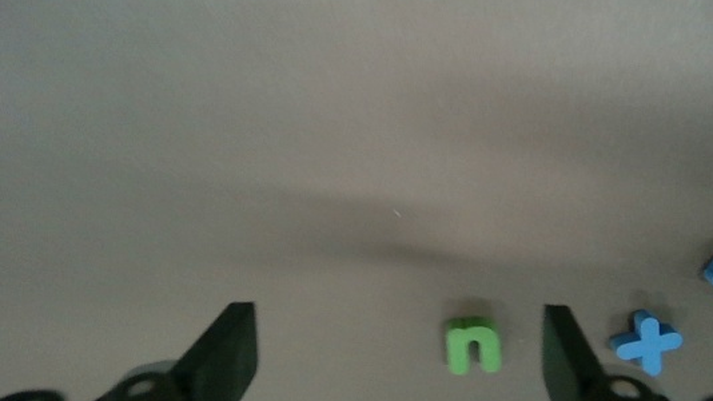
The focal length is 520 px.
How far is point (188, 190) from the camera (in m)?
0.22
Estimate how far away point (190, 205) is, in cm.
21.9
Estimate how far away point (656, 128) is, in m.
0.21
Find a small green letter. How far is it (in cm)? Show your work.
Location: (463, 332)
Edges: (448, 347), (499, 343)
Apparent size = √((499 − 448)² + (347 − 343)²) = 51 px
Physical size ≈ 2.3 cm
Depth = focal length × physical size / apparent size = 520 × 2.3 / 51 = 23.5 cm
